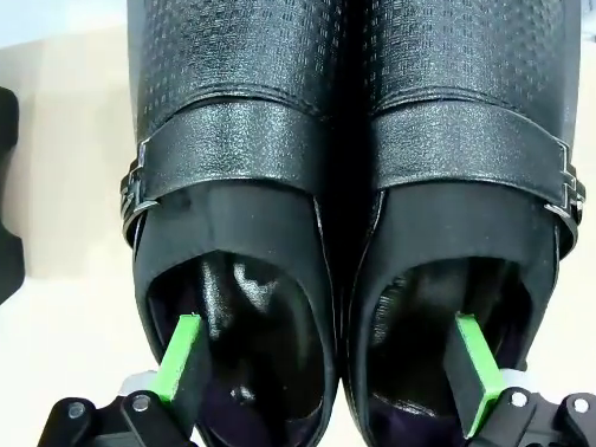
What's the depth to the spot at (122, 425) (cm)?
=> 8.7
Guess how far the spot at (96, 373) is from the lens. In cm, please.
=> 31.5
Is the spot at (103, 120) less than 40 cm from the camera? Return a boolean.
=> True
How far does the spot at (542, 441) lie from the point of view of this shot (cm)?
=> 8.0
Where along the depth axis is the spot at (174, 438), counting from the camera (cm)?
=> 8.2
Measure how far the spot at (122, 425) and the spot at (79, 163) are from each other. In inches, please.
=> 10.1
